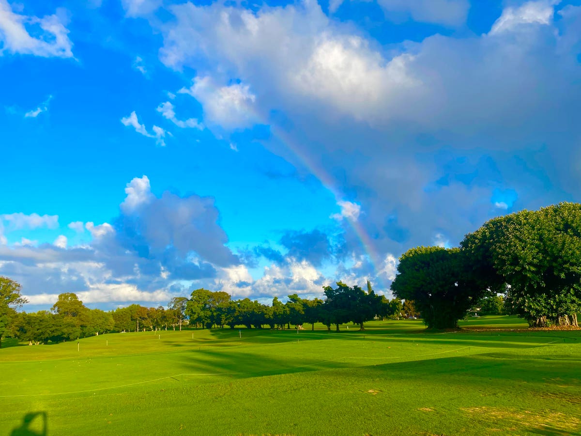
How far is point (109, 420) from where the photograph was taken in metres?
8.92

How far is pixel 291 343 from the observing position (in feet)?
133

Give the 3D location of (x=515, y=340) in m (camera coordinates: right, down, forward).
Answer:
(17.74, 9.66, 29.00)

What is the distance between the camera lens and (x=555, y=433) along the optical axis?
5.87 metres

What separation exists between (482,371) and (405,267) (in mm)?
48643

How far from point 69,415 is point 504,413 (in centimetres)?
1054

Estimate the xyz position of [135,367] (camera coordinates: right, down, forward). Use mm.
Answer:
(-10485, 10093, 24891)

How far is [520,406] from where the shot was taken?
7.50 metres

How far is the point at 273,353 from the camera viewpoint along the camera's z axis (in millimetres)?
29000

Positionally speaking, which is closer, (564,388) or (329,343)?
(564,388)

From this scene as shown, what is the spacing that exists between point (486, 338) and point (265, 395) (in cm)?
2969

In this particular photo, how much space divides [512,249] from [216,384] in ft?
116

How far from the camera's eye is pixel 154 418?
859 centimetres

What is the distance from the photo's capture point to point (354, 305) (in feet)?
252

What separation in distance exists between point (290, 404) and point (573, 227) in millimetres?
41341

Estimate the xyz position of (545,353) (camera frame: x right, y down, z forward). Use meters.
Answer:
(11.49, 6.09, 16.58)

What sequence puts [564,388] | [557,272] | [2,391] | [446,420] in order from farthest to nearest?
[557,272] → [2,391] → [564,388] → [446,420]

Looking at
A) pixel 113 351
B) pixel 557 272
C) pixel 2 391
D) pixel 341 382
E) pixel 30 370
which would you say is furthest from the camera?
pixel 113 351

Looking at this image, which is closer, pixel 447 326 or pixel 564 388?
pixel 564 388

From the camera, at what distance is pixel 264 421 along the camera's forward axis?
754 cm

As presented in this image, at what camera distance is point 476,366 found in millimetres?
13133

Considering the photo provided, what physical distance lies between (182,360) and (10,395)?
12.8 metres
